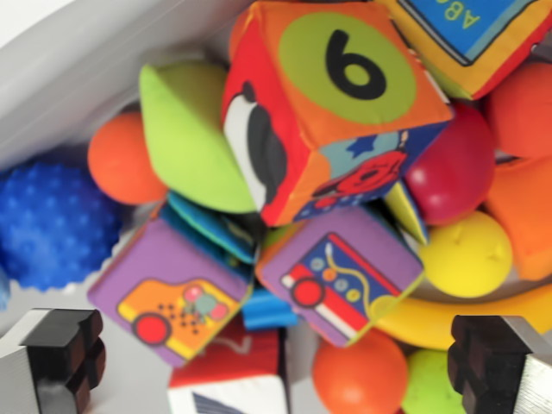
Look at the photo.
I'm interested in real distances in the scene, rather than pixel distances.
(1) Judging from the image, how far is pixel (x=123, y=305) from pixel (x=434, y=148)? Tell me briefly.
Solution: Looks like 211 mm.
(2) Give a pixel on an orange cube, and its distance along the optical axis in mm.
Solution: (x=332, y=103), 181 mm
(3) How far back from the lens is pixel (x=203, y=72)? Tell me briefly.
Solution: 269 mm from the camera.
(4) Is a red ball in the frame?
Solution: Yes.
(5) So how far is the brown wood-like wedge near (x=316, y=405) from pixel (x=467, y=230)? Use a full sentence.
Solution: I don't see any brown wood-like wedge in this image.
(6) Give the pixel coordinates of a yellow ball.
Solution: (x=466, y=254)
